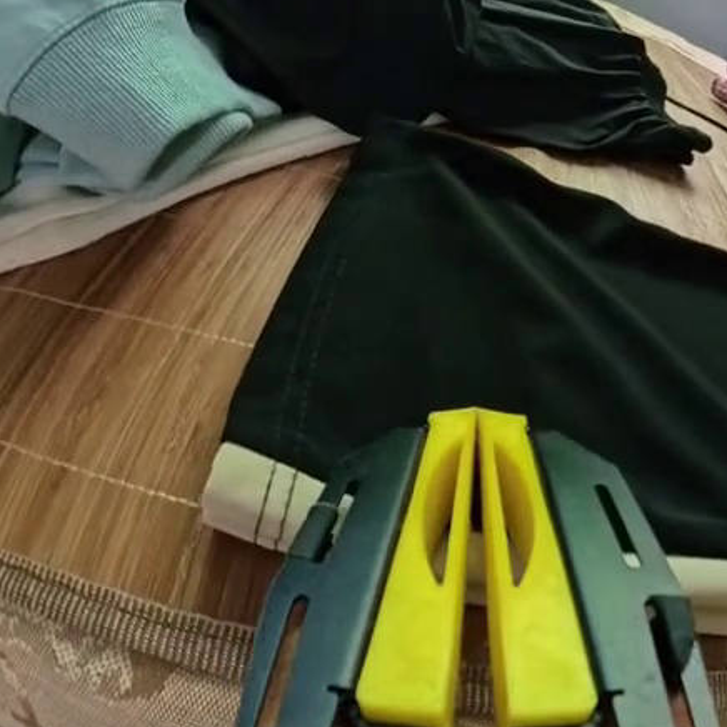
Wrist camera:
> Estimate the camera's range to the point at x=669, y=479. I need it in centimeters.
It's roughly 23.5 cm from the lens.
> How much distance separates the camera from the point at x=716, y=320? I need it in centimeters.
About 34.0 cm.
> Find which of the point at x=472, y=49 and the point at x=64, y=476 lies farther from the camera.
The point at x=472, y=49, it's more distant.
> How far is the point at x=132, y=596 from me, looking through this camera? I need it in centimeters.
Maybe 18.9 cm.
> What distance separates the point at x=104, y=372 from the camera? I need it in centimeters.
26.1 cm.
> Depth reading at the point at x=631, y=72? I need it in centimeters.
Looks like 55.8 cm.
